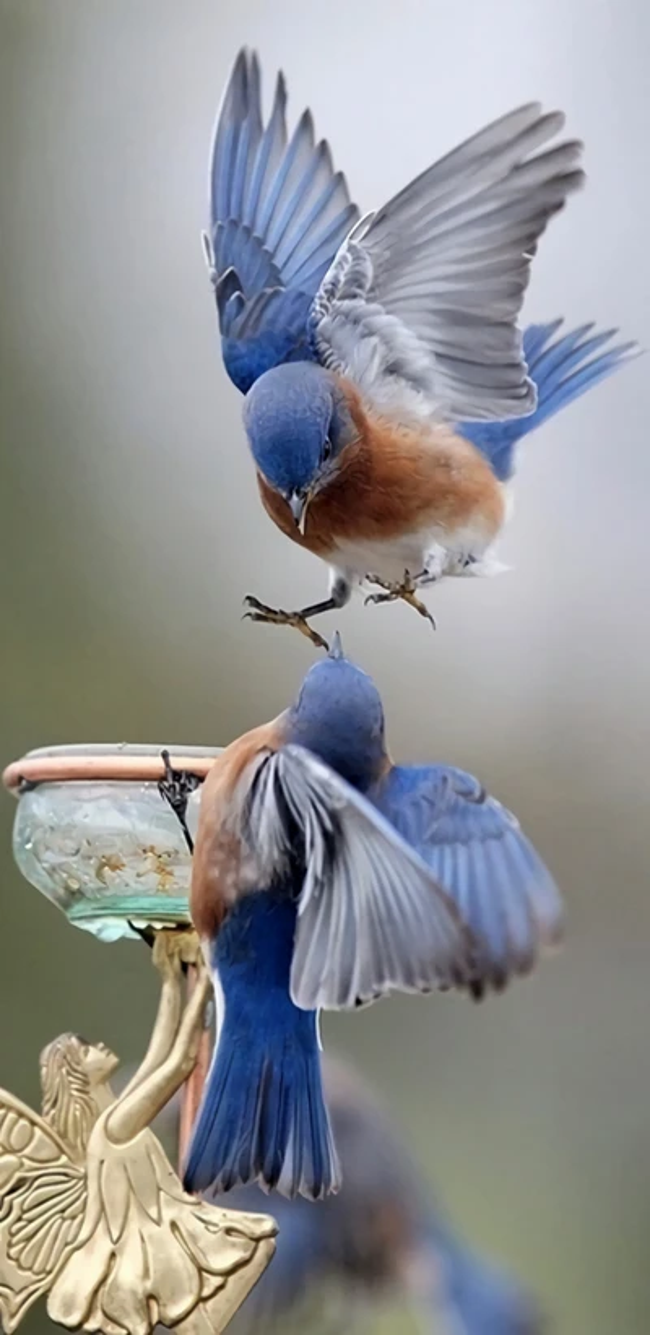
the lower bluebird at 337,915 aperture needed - 99 millimetres
